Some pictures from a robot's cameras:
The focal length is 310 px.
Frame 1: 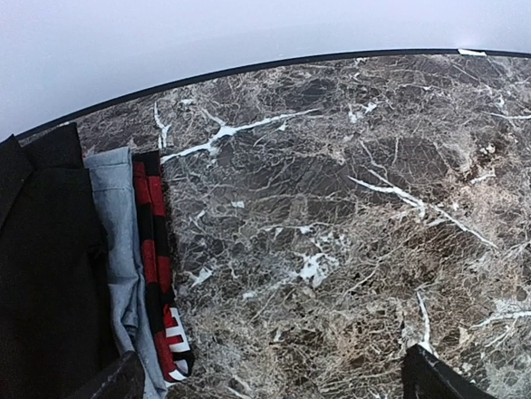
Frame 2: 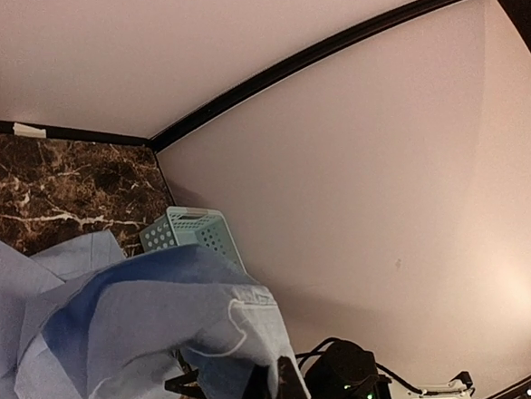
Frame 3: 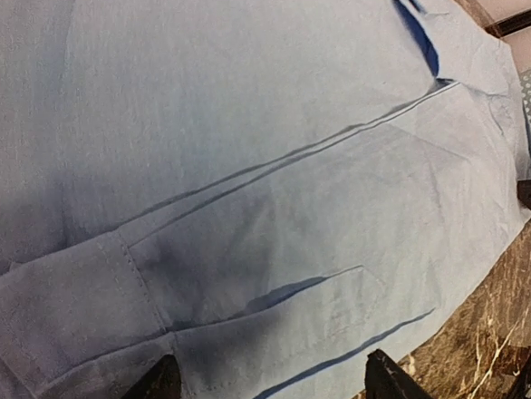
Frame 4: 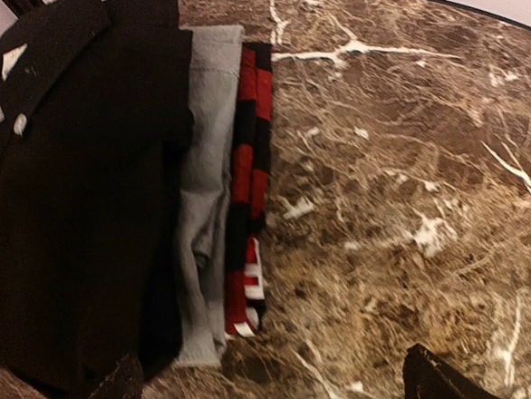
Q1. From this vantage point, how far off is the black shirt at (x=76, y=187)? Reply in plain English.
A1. Depth: 140 millimetres.

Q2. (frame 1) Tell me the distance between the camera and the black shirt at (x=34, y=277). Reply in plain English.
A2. About 176 millimetres from the camera.

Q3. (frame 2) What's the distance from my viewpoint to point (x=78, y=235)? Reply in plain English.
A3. Looks like 391 millimetres.

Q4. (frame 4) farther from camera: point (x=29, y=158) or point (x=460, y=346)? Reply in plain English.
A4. I think point (x=460, y=346).

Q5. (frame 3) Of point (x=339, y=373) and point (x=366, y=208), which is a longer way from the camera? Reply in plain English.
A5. That's point (x=366, y=208).

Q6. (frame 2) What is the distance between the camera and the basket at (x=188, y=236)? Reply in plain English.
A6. About 666 millimetres.

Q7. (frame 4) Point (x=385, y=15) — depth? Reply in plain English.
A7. 243 millimetres or so.

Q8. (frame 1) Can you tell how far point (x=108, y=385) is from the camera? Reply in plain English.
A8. Its depth is about 68 millimetres.

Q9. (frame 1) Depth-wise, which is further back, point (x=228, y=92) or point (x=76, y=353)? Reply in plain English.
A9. Point (x=228, y=92) is further.

